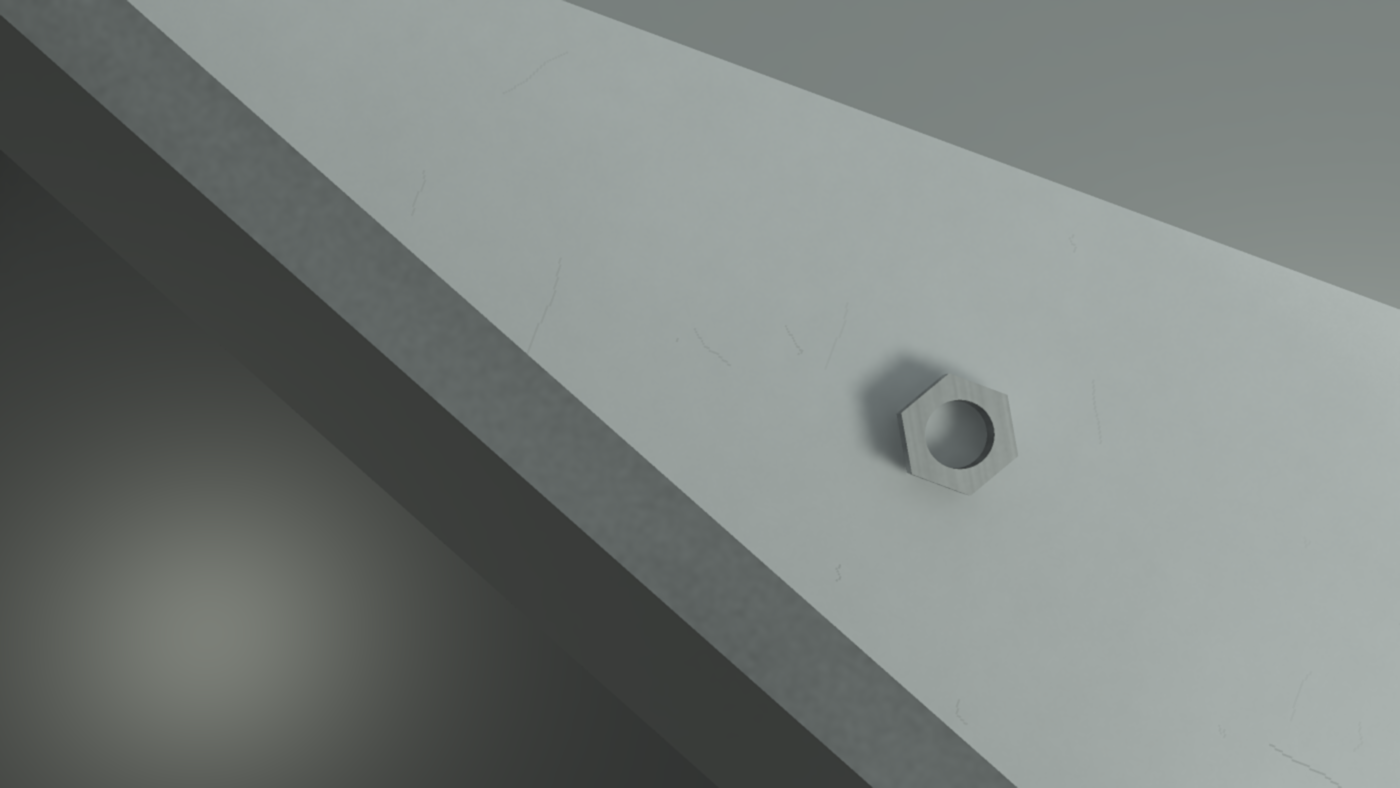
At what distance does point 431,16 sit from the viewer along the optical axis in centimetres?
29.5

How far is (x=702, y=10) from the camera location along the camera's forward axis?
1.16 meters

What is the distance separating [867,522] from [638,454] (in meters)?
0.04

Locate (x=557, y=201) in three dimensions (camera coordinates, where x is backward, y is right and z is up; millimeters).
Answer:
(-294, -22, 30)

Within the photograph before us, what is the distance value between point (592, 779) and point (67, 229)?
116 millimetres

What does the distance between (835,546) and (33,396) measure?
0.12 meters

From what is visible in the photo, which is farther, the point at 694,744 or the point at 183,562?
the point at 183,562

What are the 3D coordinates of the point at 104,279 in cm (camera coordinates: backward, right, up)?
(-29.2, -9.1, 1.8)

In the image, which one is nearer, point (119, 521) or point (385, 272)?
point (385, 272)

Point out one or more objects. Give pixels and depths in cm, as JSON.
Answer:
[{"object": "nut", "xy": [993, 419], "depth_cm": 28.4}]

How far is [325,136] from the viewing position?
0.29 meters

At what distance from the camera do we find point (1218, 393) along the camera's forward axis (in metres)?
0.29

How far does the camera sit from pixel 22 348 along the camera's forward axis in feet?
0.96

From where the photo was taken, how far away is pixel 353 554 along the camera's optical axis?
11.44 inches

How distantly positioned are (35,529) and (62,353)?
0.089 feet

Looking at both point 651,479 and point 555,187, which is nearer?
point 651,479

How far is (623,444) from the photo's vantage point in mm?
277

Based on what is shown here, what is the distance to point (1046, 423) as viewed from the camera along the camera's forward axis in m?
0.29
